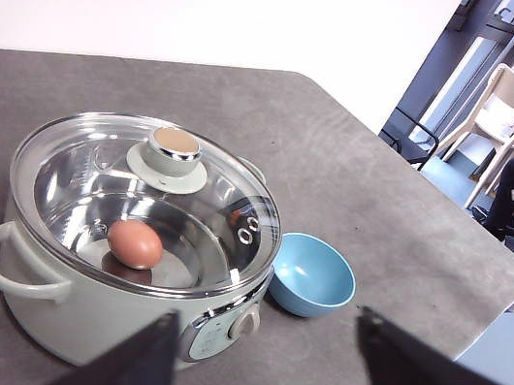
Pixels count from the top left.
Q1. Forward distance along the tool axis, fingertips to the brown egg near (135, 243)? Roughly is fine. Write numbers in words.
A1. twenty-seven centimetres

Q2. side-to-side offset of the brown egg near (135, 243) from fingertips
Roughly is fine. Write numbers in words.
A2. thirteen centimetres to the left

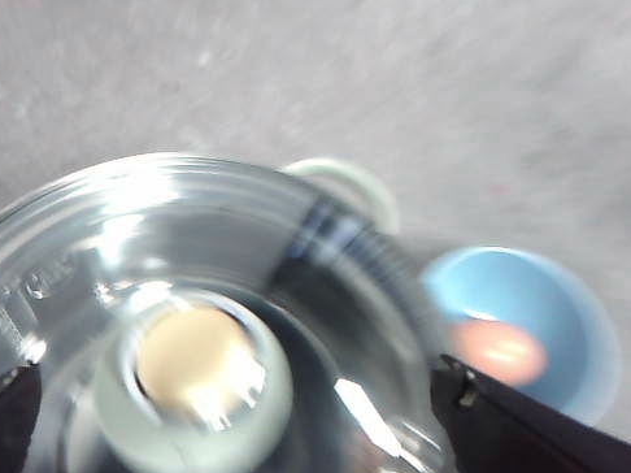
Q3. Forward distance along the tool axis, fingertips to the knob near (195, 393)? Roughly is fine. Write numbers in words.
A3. five centimetres

